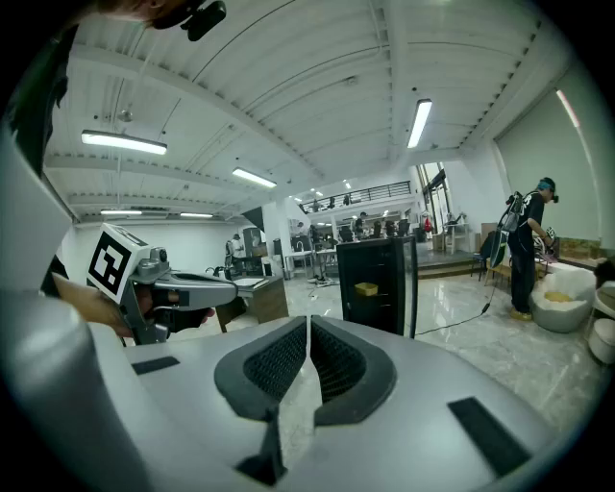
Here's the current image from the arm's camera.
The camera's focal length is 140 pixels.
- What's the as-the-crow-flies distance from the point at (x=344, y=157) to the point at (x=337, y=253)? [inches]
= 119.0
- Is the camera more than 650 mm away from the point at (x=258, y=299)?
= Yes.
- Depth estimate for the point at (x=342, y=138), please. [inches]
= 91.6
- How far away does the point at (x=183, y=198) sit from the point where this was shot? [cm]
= 348.0
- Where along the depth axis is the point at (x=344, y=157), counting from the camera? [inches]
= 118.1
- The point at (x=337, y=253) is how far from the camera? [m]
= 0.918
